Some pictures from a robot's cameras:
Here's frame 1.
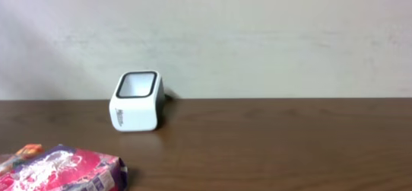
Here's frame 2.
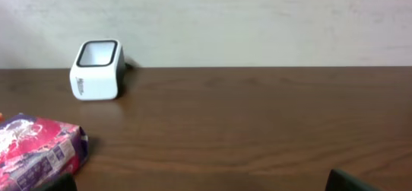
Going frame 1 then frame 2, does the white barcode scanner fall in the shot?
no

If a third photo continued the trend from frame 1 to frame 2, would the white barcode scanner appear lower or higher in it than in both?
higher

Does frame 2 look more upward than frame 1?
no

